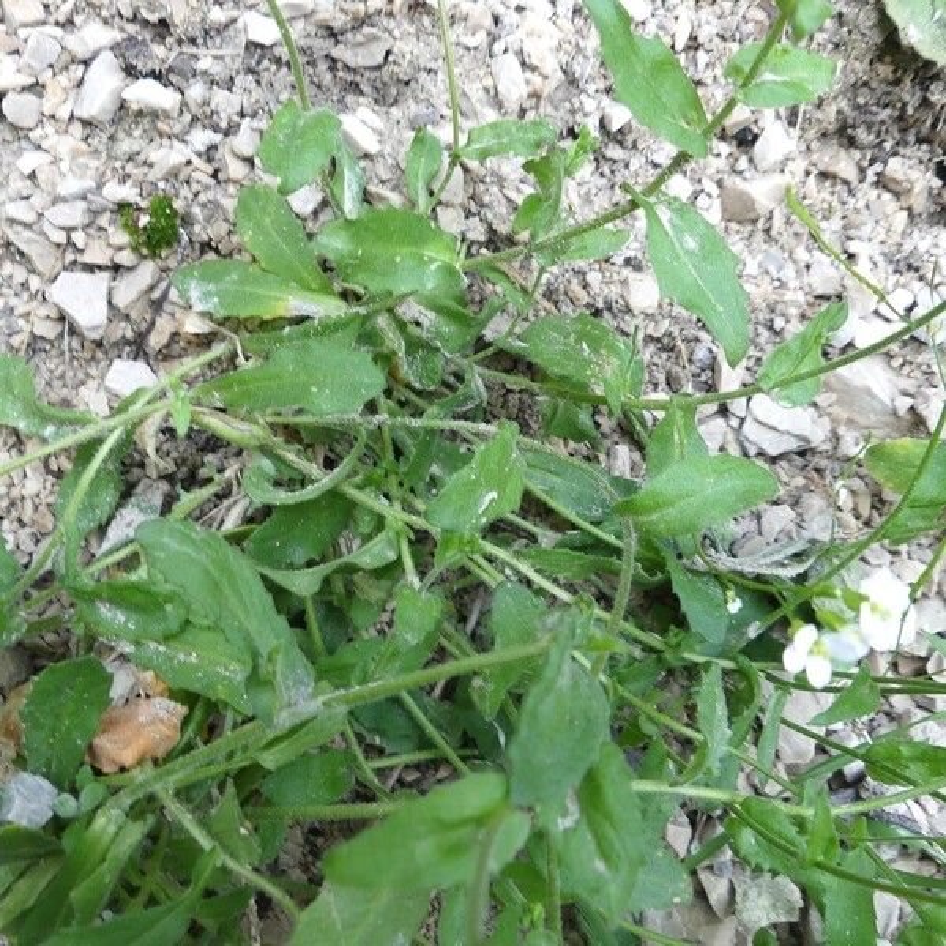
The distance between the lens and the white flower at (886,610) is 22.6cm.
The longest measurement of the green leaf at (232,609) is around 3.2cm.
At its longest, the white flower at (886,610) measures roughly 1.1cm.
